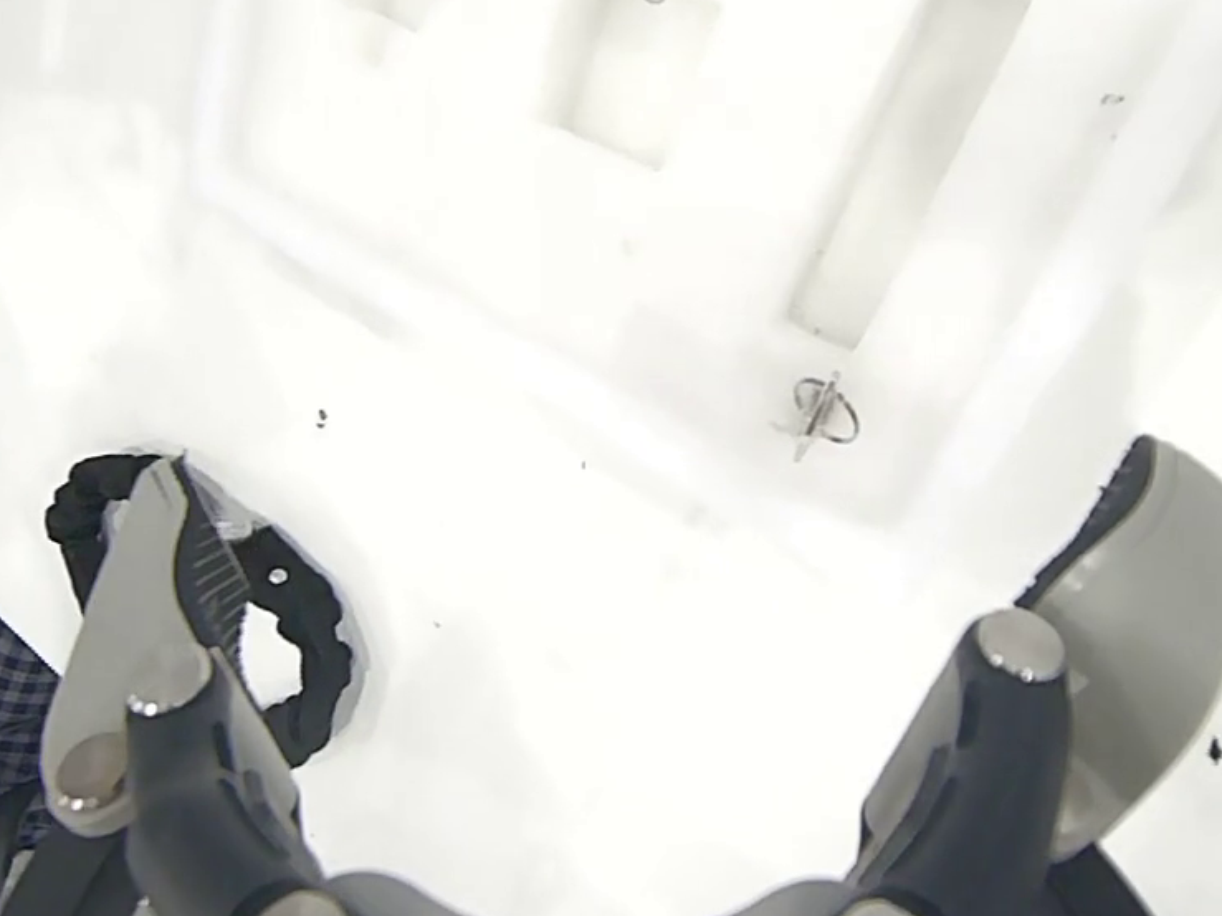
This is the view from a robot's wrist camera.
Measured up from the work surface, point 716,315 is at 2.8cm.
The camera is 24.3cm above the work surface.
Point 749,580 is 0.0cm above the work surface.
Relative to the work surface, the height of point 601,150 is 2.6cm.
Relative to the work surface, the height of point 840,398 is 2.9cm.
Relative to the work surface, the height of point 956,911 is 18.5cm.
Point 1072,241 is 3.2cm above the work surface.
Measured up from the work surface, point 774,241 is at 2.7cm.
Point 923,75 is 2.5cm above the work surface.
